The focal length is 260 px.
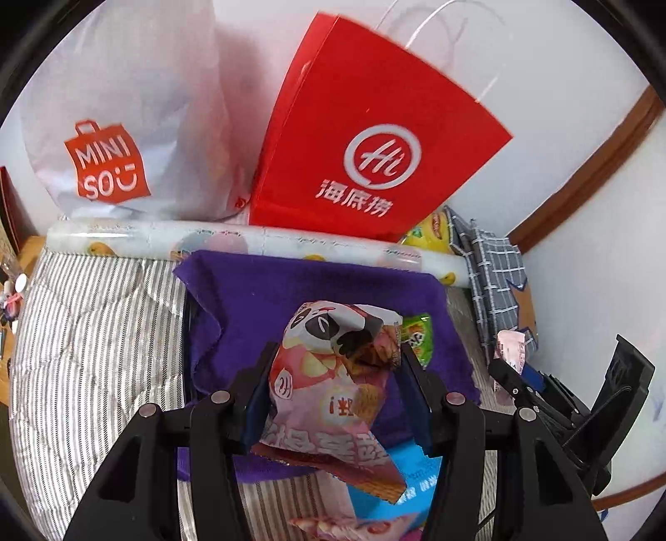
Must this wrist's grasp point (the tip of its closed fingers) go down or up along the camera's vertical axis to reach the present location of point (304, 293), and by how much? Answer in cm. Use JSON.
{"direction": "up", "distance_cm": 2.3}

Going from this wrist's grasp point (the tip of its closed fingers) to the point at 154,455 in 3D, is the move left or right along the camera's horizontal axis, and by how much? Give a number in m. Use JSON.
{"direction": "left", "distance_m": 0.051}

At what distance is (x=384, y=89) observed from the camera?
0.180 meters

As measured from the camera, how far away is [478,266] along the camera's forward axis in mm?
414

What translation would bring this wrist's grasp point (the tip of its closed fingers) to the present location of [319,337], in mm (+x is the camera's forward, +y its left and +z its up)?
(-34, 7, 14)

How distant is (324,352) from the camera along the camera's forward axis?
9.4 centimetres

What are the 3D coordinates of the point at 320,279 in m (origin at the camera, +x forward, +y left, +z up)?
(0.304, 0.021, 0.005)

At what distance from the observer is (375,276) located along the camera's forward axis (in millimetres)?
334

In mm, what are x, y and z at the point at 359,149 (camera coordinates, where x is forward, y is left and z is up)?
(240, -22, 139)

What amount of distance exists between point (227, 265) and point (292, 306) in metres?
0.085

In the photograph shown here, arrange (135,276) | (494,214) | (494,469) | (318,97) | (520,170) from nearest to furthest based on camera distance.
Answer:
1. (318,97)
2. (135,276)
3. (494,469)
4. (520,170)
5. (494,214)

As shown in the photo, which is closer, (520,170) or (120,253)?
(120,253)

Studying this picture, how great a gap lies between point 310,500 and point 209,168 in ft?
1.109

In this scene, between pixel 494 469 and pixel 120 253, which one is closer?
pixel 120 253

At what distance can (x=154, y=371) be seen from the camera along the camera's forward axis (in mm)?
181

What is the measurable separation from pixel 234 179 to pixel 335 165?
129mm

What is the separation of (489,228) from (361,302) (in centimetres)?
49.7

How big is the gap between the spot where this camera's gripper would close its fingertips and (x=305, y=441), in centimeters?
5.7

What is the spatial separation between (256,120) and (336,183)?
0.147 meters

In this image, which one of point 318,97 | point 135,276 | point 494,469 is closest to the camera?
point 318,97

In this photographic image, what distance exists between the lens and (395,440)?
210 millimetres

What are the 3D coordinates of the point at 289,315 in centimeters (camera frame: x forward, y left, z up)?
(27.4, 5.3, -3.5)

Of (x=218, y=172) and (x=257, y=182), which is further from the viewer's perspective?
(x=257, y=182)

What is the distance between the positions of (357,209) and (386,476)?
0.293 meters

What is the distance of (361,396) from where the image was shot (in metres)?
0.090

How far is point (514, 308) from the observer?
47.2 cm

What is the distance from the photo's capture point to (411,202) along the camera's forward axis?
31.4cm
